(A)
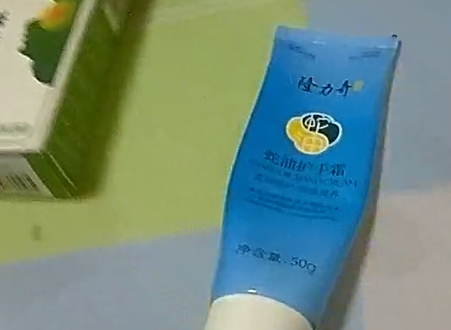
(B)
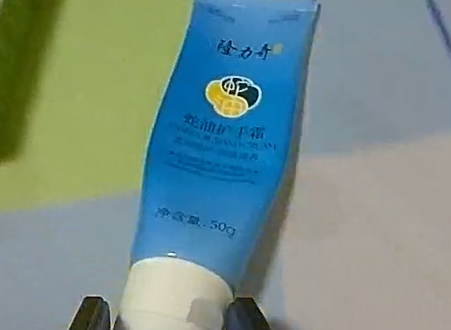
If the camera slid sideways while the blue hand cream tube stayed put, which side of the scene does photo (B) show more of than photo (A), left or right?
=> Right
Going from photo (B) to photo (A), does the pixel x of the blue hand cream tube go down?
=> No
